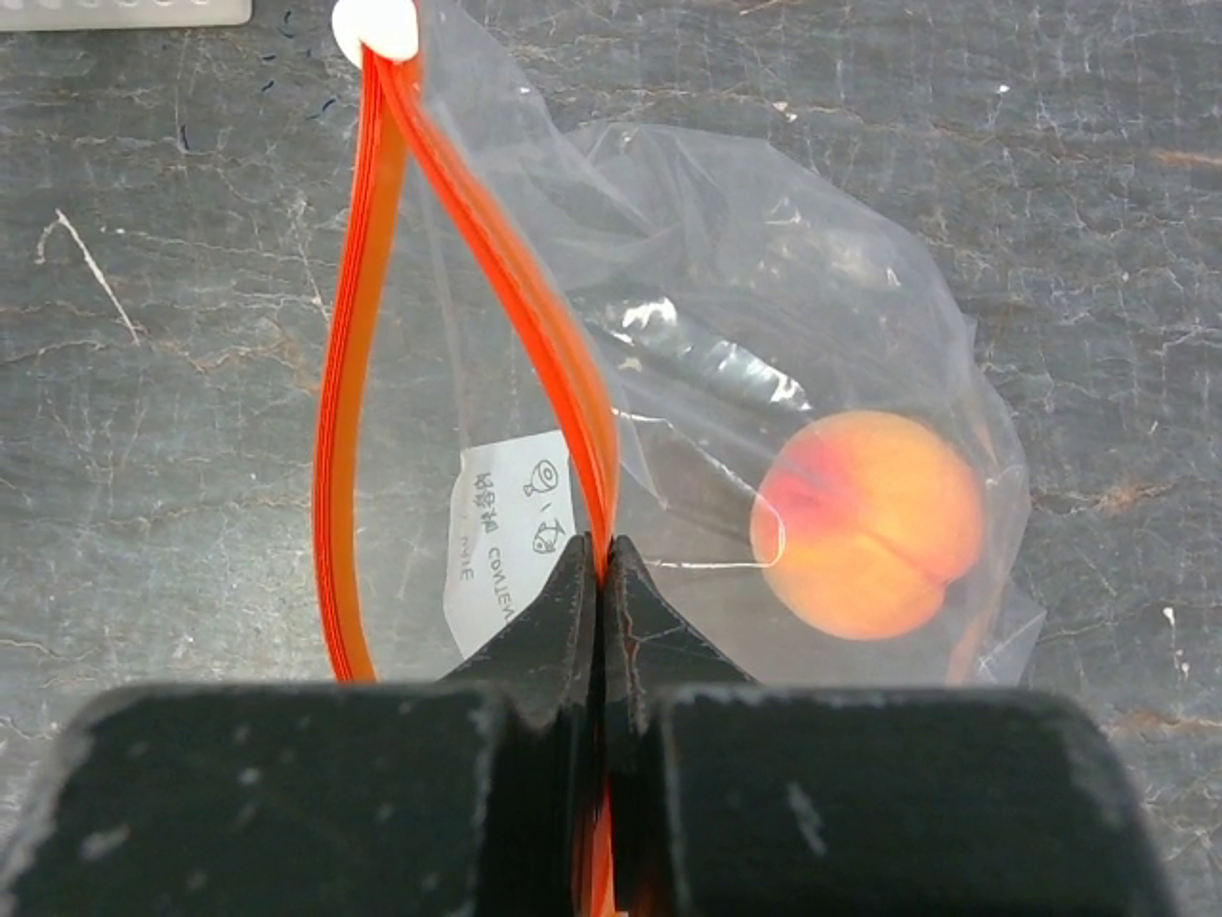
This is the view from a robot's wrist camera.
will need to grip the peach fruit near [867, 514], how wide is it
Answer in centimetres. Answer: The span of the peach fruit near [867, 514] from edge to edge is 9.2 cm.
